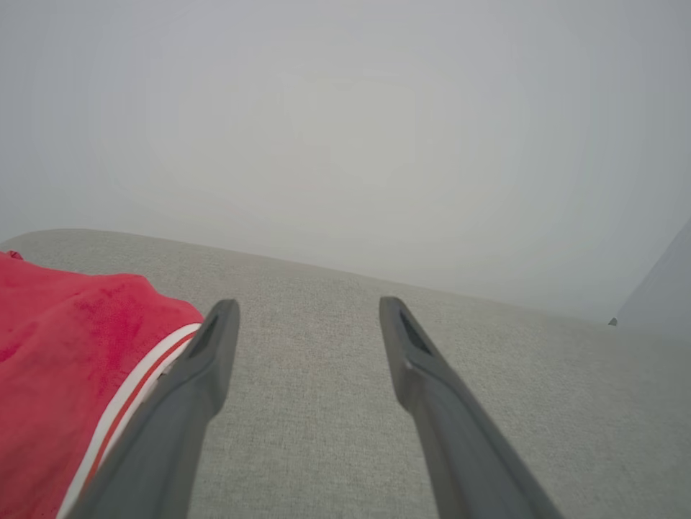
camera-to-spot at pixel (110,27) minus camera-to-spot at pixel (597,434)? (Unit: mm) No need to be exact. Format: JSON Answer: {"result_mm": 109}
I want to know how far the spot at pixel (317,109) is from the camera. (Unit: mm) No need to be exact. Format: JSON Answer: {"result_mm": 484}
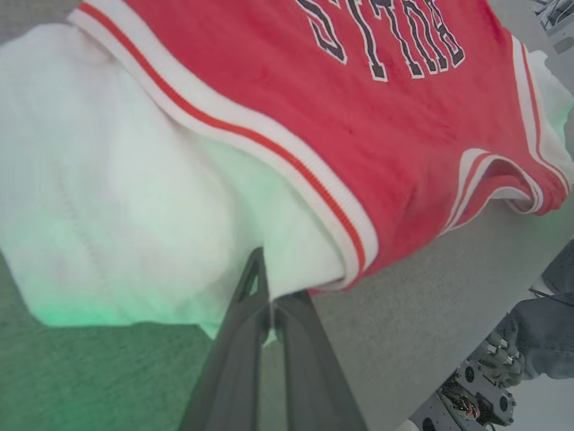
camera-to-spot at pixel (543,352) minus camera-to-spot at pixel (410,400)? (Unit: mm) No need to be exact. Format: JSON Answer: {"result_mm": 580}
I want to know how far the spot at pixel (373,285) is from the camera. (Unit: mm) No need to be exact. Format: JSON Answer: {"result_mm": 171}
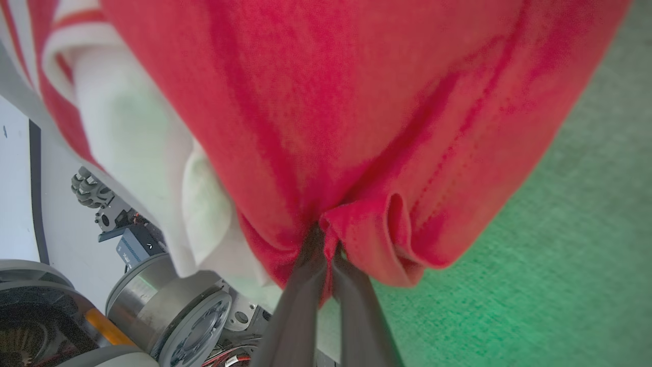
camera-to-spot at pixel (179,322) minus camera-to-spot at pixel (397,319)? (Unit: mm) No need to be exact. Format: JSON Answer: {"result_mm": 174}
I want to know how far the spot at pixel (158,303) is from the camera. (Unit: mm) No need to be exact. Format: JSON Answer: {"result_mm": 278}
